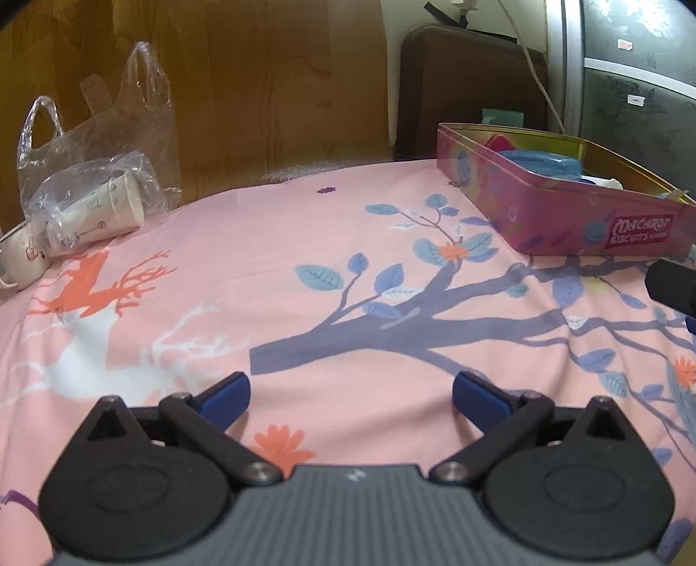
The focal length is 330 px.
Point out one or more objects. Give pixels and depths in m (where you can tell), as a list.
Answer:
- brown panel (470, 82): 0.448 m
- white mug (17, 257)
- blue pouch (543, 163): 0.315 m

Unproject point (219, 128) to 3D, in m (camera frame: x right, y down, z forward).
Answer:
(-0.201, -0.245, 0.401)

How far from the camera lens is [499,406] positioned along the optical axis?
96 mm

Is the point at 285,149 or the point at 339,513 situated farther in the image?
the point at 285,149

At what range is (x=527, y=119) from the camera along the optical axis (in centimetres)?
51.1

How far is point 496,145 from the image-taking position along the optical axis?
1.488ft

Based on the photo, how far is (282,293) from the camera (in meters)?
0.221

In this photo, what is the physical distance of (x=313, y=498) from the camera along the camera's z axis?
51mm

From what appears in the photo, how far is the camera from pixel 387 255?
0.828 ft

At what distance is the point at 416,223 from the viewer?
297 millimetres

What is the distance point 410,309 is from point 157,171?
427 mm

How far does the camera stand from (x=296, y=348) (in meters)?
0.178

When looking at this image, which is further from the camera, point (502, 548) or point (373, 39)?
point (373, 39)

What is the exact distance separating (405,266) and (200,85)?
394 mm

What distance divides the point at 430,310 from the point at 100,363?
22.4cm

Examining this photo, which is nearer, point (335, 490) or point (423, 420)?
point (335, 490)

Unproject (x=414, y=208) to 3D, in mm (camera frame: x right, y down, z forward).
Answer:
(61, -90, 325)

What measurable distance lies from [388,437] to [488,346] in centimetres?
7.7
